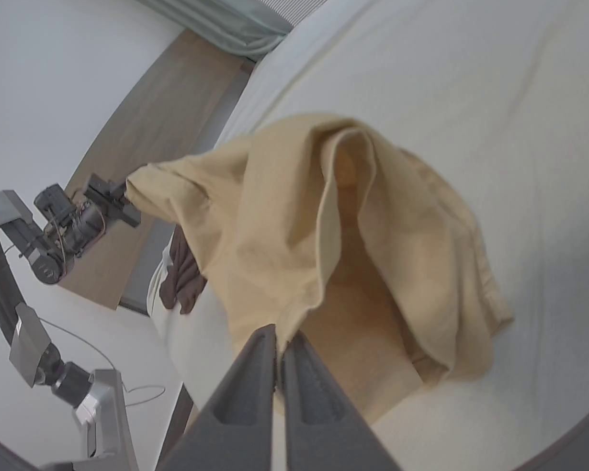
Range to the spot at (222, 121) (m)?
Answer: I'd estimate 1.123 m.
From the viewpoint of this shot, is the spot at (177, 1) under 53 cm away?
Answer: No.
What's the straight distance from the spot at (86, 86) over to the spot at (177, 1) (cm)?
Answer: About 63.4 cm apart.
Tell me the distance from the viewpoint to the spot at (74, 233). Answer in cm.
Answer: Around 31.2 cm.
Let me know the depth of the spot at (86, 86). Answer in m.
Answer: Looks like 0.775 m.
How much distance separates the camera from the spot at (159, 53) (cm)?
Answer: 96.3 cm.
